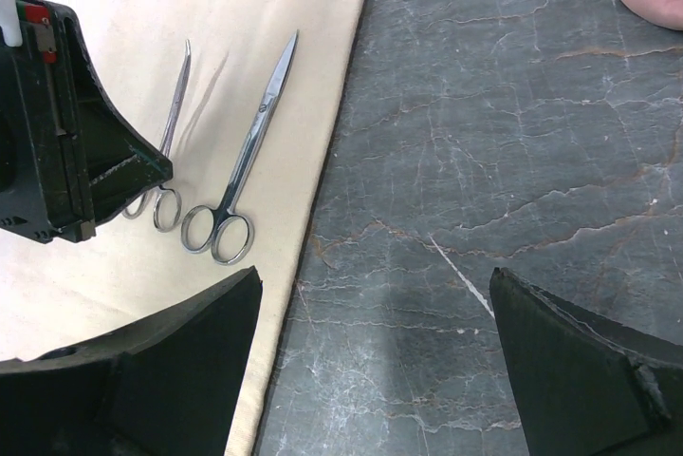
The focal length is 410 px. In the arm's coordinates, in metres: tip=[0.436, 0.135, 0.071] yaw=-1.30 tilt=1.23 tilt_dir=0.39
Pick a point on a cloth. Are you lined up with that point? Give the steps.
Cloth: pixel (63, 290)
Where the gripper would land if lowered vertically: (412, 300)
Gap right in the image: about -0.246 m
Gap up in the image: about 0.018 m
Image right, in the arm's axes = (cos(yaw), sin(yaw)) = (cos(-1.30), sin(-1.30)) = (0.267, -0.964)
Image up, in the arm's axes = (-sin(yaw), cos(yaw)) = (0.964, 0.267)
Move = gap right * image right + gap up * image up = -0.246 * (0.267, -0.964) + 0.018 * (0.964, 0.267) = (-0.048, 0.242) m
Target = tip + move = (0.436, 0.135) + (-0.048, 0.242) = (0.388, 0.377) m
Length of the move = sqrt((-0.048)^2 + 0.242^2) = 0.247 m
Lined up (within 0.02 m)? 0.247 >= 0.02, so no
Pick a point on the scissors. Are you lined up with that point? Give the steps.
Scissors: pixel (225, 216)
Where the gripper would land if lowered vertically: (412, 300)
Gap right in the image: about -0.115 m
Gap up in the image: about 0.057 m
Image right, in the arm's axes = (cos(yaw), sin(yaw)) = (cos(-1.30), sin(-1.30)) = (0.267, -0.964)
Image up, in the arm's axes = (-sin(yaw), cos(yaw)) = (0.964, 0.267)
Move = gap right * image right + gap up * image up = -0.115 * (0.267, -0.964) + 0.057 * (0.964, 0.267) = (0.024, 0.126) m
Target = tip + move = (0.436, 0.135) + (0.024, 0.126) = (0.460, 0.261) m
Length of the move = sqrt(0.024^2 + 0.126^2) = 0.128 m
Lined up (within 0.02 m)? 0.128 >= 0.02, so no
